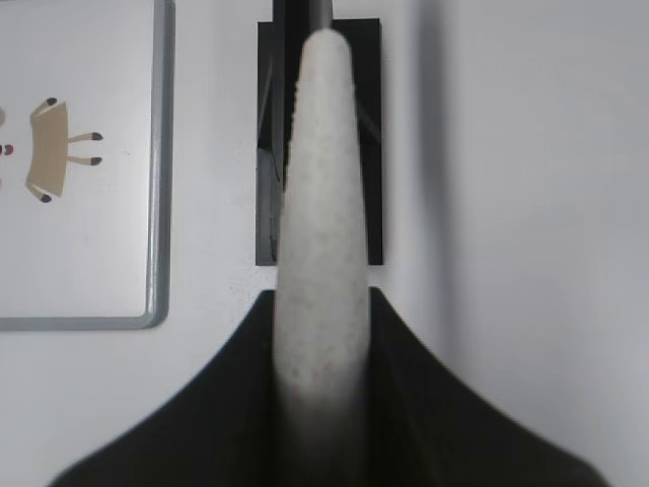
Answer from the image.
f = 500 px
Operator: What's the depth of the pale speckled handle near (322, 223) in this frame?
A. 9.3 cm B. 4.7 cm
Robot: A. 9.3 cm
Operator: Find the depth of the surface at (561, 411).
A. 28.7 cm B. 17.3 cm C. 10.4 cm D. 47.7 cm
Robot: A. 28.7 cm
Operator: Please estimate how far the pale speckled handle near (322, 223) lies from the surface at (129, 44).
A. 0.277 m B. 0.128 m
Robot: A. 0.277 m
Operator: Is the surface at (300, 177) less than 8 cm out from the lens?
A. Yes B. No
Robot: B. No
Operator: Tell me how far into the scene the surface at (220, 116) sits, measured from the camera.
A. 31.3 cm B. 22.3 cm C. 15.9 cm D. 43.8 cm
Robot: A. 31.3 cm
